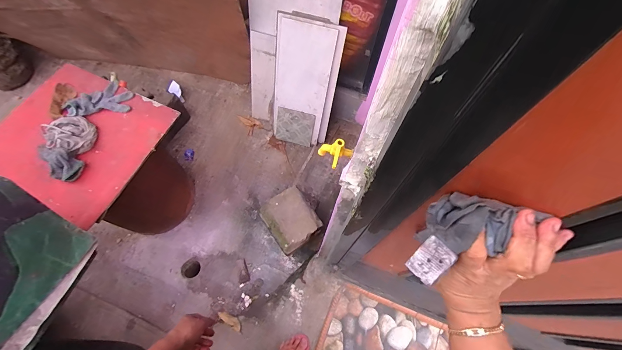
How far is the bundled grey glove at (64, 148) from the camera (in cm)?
75.9
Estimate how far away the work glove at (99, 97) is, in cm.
84.3
